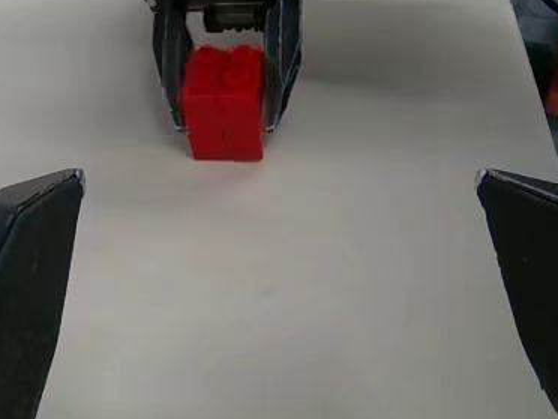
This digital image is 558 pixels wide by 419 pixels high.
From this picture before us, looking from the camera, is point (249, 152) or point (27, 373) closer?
point (27, 373)

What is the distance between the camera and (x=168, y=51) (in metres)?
0.251

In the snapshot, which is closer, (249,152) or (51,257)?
(51,257)

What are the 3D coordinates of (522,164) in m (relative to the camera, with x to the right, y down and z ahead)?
(0.101, -0.019, 0.254)

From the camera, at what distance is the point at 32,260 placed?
0.076 meters

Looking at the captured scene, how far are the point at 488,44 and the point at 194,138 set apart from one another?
168mm

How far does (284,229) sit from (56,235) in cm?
14.7

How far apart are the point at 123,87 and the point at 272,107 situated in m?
0.084

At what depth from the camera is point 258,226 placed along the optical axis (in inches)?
9.04

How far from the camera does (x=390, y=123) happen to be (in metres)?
0.267

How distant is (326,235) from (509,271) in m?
0.131

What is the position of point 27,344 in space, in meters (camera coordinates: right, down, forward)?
(-0.032, 0.017, 0.075)

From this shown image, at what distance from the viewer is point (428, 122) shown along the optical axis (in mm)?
268

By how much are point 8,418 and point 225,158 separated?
0.614 ft

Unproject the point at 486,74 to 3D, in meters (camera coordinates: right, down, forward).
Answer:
(0.101, -0.066, 0.293)

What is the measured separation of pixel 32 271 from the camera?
7.6 cm

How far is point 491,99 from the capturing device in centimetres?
28.0

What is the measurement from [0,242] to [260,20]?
22.7 centimetres

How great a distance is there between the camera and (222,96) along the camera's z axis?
8.95 inches

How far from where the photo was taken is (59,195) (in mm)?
87
